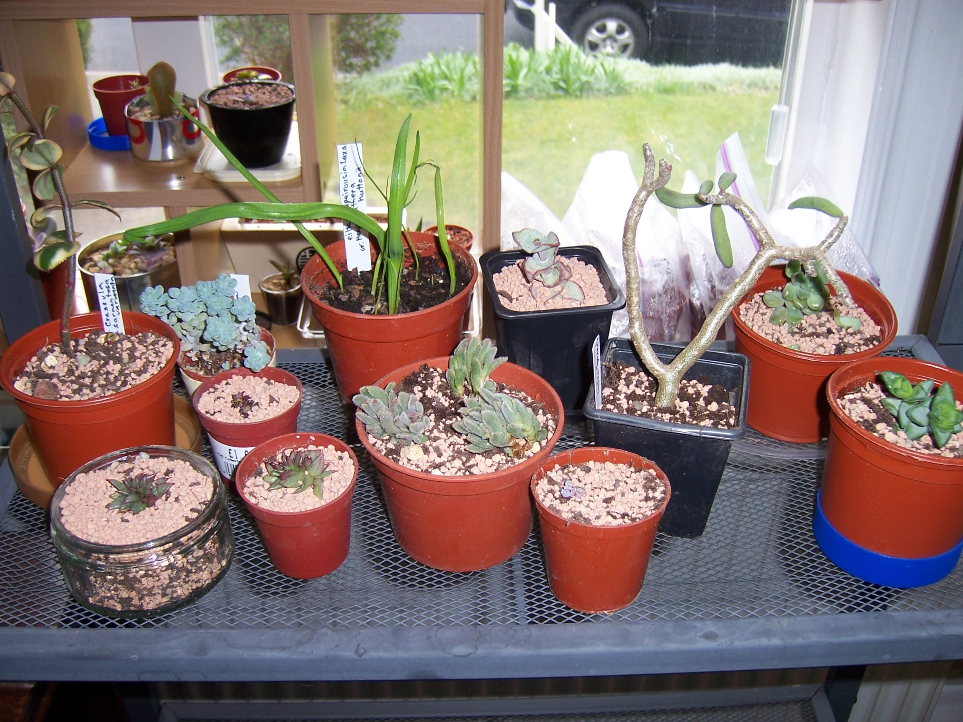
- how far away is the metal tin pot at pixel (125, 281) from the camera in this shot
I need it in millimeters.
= 1111
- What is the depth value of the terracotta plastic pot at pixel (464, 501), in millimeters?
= 661
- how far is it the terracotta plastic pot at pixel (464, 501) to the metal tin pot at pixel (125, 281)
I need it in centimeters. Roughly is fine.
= 59
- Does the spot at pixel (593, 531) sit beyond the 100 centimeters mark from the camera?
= No
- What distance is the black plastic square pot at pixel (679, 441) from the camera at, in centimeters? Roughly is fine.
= 68
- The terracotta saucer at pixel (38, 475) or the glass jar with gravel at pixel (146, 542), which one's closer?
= glass jar with gravel
